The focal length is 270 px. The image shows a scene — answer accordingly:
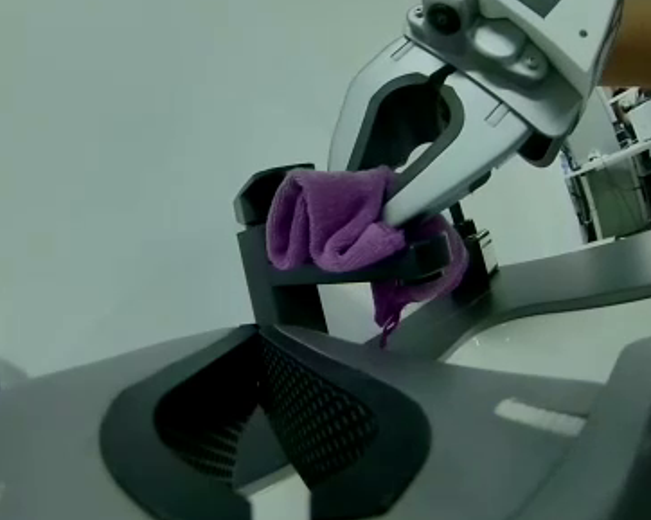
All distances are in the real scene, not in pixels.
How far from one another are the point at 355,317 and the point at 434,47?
0.28 meters

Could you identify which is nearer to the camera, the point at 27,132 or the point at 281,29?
the point at 27,132

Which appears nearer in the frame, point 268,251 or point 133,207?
point 268,251

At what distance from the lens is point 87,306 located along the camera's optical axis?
16.8 centimetres

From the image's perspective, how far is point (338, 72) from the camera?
37.8 cm

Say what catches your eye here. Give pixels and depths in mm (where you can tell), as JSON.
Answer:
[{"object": "cloth", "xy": [333, 224], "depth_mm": 133}, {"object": "faucet", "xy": [274, 265]}]

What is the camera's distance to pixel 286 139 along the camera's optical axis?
30.2cm

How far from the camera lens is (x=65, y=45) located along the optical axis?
0.453 ft

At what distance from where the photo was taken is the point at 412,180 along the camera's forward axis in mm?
131

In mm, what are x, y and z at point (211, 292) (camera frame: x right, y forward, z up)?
(-102, 236, -33)

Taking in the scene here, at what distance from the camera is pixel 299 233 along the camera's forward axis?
0.14 m

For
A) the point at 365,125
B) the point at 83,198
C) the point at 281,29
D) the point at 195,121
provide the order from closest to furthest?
the point at 365,125 < the point at 83,198 < the point at 195,121 < the point at 281,29

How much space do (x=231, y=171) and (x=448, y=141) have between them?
0.681ft

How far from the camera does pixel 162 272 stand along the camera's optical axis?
8.23 inches

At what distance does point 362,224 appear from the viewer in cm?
13.5

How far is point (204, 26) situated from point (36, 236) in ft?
1.05

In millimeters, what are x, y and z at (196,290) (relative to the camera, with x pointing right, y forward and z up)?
(-113, 227, -31)

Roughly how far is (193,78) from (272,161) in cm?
13.5
